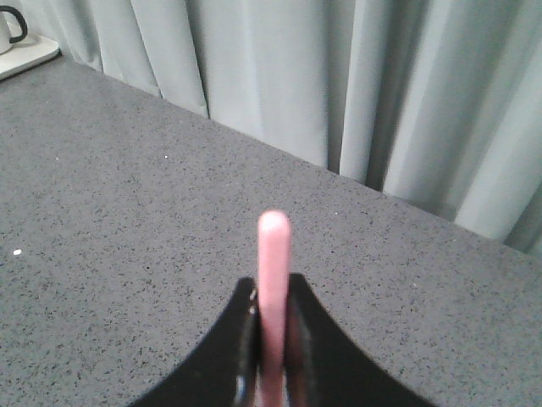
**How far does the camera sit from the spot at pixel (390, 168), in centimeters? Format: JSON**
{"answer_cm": 49.7}

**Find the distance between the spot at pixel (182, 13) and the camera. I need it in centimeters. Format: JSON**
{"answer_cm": 51.9}

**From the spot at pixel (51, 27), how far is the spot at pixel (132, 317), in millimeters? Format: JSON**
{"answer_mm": 594}

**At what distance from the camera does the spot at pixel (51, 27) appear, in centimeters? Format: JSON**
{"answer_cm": 73.4}

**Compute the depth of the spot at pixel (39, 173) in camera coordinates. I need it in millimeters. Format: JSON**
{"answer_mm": 521}

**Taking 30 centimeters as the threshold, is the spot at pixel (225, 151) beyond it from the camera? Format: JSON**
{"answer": true}

